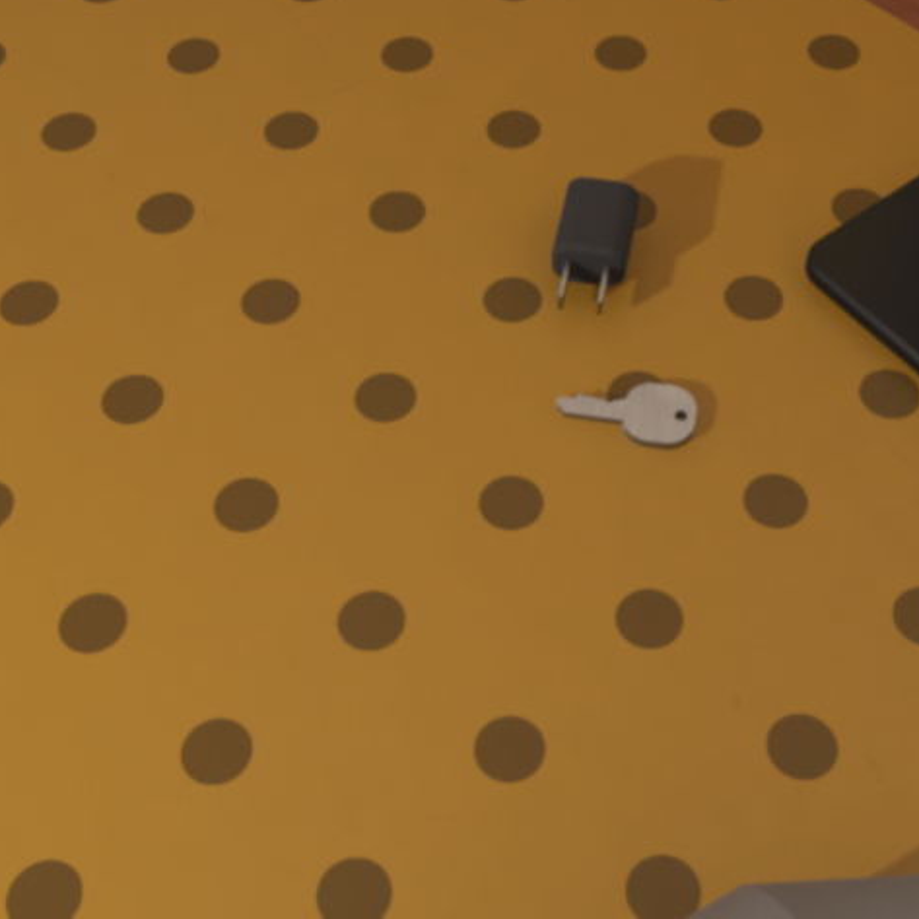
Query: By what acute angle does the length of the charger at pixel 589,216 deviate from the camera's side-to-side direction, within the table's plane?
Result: Around 78 degrees
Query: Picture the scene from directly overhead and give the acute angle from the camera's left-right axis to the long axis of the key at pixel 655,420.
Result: Around 11 degrees
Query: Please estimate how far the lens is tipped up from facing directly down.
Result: Around 34 degrees
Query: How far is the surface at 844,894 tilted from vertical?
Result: Around 45 degrees
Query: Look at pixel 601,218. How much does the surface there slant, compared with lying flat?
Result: Around 0 degrees
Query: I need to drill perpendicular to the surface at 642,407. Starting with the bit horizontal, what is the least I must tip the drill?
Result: Around 90 degrees
